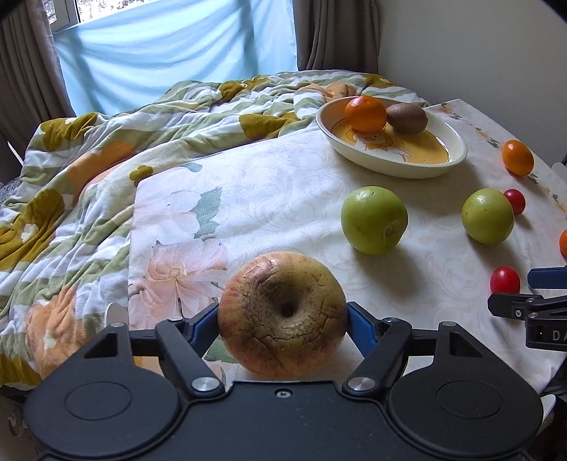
Prompt: Moving at the same steady speed straight from the camera, which could the gripper reach last, the cracked yellow-brown apple or the brown kiwi?
Response: The brown kiwi.

Prompt: If I exchange the positions of the cracked yellow-brown apple and the brown kiwi, which way does the cracked yellow-brown apple travel in this photo, right or left?
Response: Right.

Prompt: Sweeping your eyes across from the left edge, would the brown kiwi be seen before or after the midpoint?
Response: After.

Prompt: If the cracked yellow-brown apple gets picked up only if it is not closer to the camera than the brown kiwi, does the cracked yellow-brown apple get picked up?
Response: No.

